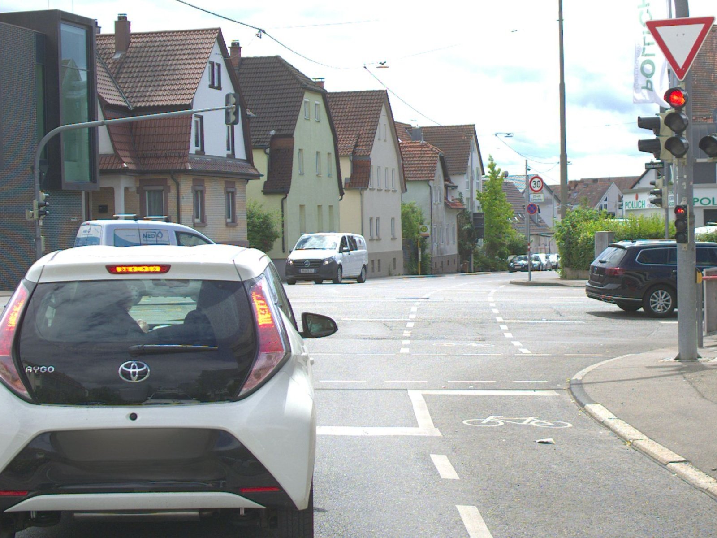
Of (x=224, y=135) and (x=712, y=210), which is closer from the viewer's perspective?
(x=712, y=210)

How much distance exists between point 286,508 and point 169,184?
58229 millimetres

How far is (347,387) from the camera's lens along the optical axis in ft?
52.2

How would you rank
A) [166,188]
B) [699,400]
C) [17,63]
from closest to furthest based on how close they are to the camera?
[699,400] → [17,63] → [166,188]

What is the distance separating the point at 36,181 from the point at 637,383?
1525 inches

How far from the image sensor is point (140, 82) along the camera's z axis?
66.0 metres

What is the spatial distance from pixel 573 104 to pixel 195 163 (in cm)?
1573

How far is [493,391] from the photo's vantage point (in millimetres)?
15665

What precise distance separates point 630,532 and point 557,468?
84.6 inches

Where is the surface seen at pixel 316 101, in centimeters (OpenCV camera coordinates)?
(-220, -865, 7956)

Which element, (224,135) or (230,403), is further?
(224,135)

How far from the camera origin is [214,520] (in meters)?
6.69

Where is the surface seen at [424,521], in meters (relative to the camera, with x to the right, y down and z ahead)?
(0.36, 1.37, 8.39)

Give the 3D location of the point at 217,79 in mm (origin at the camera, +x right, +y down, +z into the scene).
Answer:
(-6080, -8133, 66216)

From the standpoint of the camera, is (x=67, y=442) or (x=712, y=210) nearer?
(x=67, y=442)

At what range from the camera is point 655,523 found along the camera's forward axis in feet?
27.8

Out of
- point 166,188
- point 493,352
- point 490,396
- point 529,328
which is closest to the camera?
point 490,396

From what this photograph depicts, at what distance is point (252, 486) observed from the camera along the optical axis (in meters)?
6.68

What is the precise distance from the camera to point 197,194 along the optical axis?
6413cm

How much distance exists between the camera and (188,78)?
65.4 metres

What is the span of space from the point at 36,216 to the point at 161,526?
4590 centimetres

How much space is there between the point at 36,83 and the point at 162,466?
4665 cm

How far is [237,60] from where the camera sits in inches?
2701
